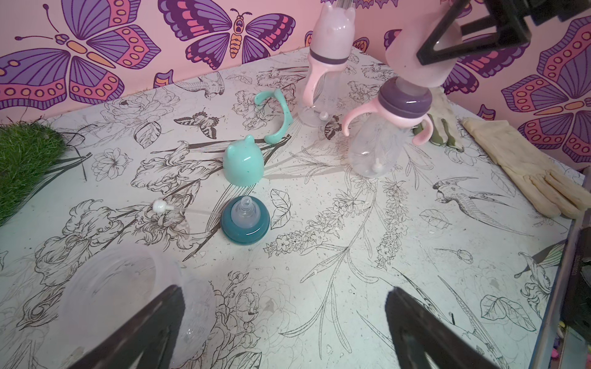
Checking the teal cap at 243,163 against point 243,77, the one with less depth is the teal cap at 243,163.
The range from the camera to the capped bottle at 329,64 is 33.4 centimetres.
The range offset of point 231,25 beyond point 203,232 is 23.4 centimetres.
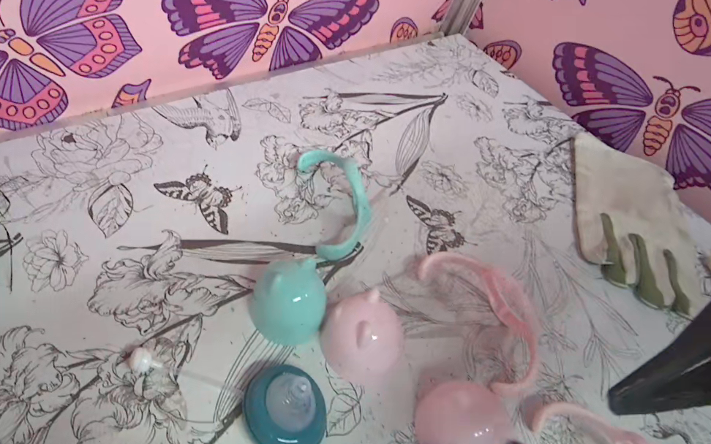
Checking the work glove at 626,215 against point 40,167, the one with less depth is point 40,167.
The range from the camera to the teal cap at 287,302 is 41.5 centimetres.
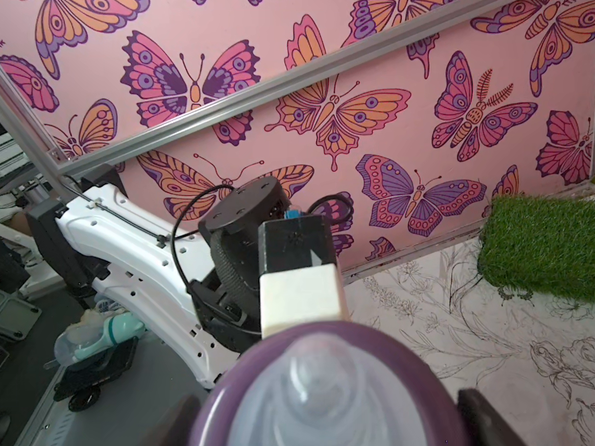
Checking point 184,1 against point 68,376, the one with less depth is point 184,1.
The range from the camera to point 43,207 is 37.0 centimetres.
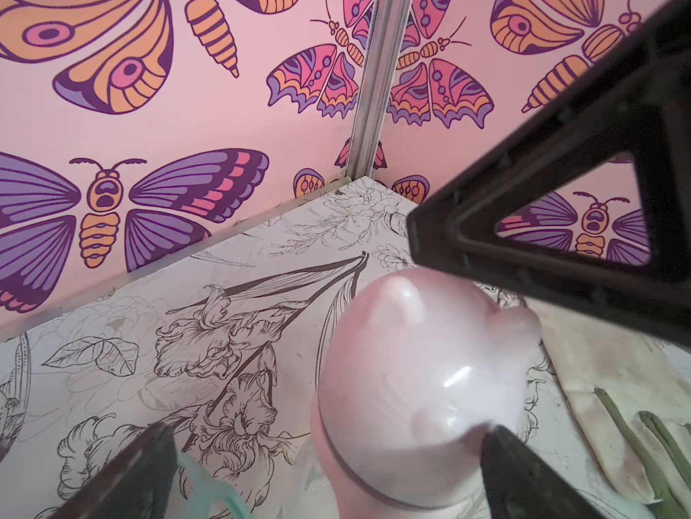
Checking the pink domed eared cap at 419,389 against point 56,301, the one with less depth is the pink domed eared cap at 419,389.
The range from the camera to point 95,232 is 31.4 centimetres.
